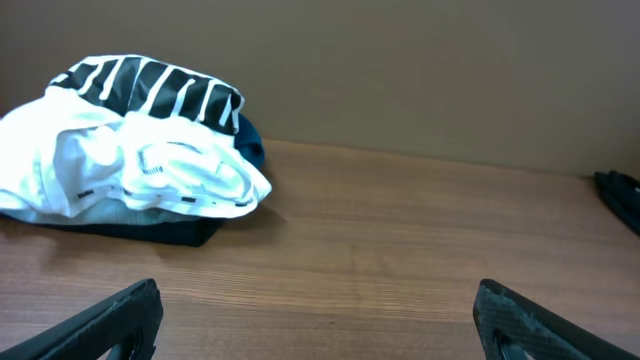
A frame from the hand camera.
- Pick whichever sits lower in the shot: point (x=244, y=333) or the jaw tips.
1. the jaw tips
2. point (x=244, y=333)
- 2
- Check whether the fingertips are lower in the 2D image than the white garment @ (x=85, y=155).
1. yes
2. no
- 1
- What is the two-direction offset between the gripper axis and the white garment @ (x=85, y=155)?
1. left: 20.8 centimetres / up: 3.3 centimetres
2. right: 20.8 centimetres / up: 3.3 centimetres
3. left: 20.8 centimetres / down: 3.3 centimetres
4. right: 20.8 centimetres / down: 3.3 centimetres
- 3
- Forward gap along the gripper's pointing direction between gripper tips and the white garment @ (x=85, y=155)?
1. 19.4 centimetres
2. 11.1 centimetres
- 1
